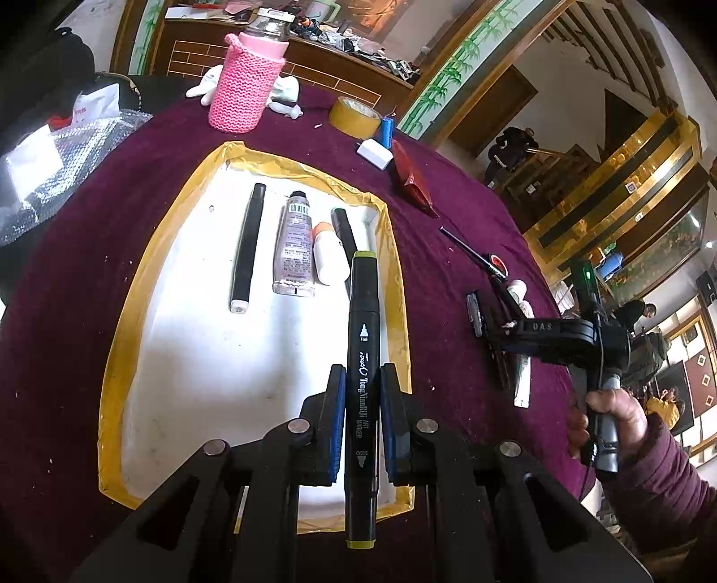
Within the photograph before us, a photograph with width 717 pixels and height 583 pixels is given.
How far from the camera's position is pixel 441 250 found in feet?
1.247

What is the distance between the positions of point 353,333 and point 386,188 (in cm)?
34.1

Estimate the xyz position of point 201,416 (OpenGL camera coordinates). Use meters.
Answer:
(-0.096, -0.068, -0.136)

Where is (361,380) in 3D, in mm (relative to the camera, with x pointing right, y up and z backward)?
(1, -31, -109)

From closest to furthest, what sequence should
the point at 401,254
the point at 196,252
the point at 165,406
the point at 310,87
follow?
1. the point at 165,406
2. the point at 196,252
3. the point at 401,254
4. the point at 310,87

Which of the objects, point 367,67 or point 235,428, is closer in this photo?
point 235,428

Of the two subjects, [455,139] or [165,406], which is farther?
[455,139]

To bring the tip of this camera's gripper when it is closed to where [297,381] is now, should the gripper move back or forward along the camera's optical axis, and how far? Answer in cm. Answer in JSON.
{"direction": "forward", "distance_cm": 5.0}

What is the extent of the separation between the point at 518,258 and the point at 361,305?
0.579 metres

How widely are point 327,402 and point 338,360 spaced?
111 mm

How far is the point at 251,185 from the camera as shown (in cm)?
23.9

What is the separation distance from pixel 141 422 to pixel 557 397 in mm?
543

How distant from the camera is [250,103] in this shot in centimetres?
25.7

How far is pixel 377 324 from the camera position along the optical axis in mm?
123

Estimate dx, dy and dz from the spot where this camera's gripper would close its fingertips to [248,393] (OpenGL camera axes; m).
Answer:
(-0.071, -0.022, -0.029)

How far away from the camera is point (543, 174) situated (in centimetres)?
274.5

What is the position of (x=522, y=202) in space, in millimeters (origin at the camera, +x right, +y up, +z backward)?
(2050, 1268, -2870)

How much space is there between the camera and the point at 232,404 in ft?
0.494

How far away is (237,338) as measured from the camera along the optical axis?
174 mm

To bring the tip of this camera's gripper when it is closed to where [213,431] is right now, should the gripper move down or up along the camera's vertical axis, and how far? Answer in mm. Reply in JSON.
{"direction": "down", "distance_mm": 42}

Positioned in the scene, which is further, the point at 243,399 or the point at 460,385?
the point at 460,385

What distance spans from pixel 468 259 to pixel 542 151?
316.5 cm

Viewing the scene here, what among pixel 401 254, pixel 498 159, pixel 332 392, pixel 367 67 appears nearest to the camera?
pixel 332 392

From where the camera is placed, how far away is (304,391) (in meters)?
0.179

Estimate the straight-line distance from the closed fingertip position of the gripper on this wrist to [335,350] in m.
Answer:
0.079

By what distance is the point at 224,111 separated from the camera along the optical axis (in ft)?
0.835

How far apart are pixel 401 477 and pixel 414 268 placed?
0.277 meters
